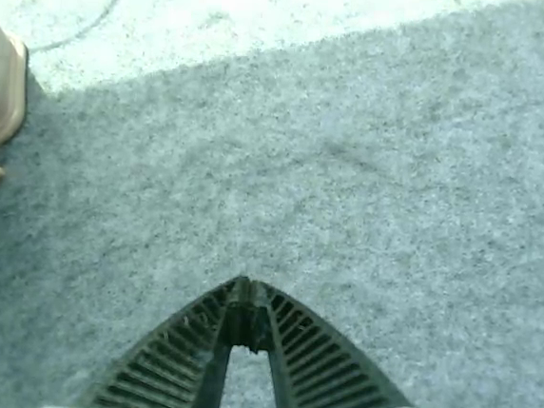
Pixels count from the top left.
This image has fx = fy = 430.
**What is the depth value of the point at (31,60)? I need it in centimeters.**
22 centimeters from the camera.

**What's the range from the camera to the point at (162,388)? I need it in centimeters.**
Depth: 8 centimeters.

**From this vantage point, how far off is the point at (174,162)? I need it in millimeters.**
Close to 189 millimeters.

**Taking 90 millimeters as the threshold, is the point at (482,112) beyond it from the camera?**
yes

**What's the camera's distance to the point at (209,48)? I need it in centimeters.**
The depth is 22 centimeters.

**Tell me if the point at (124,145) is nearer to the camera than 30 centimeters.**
yes

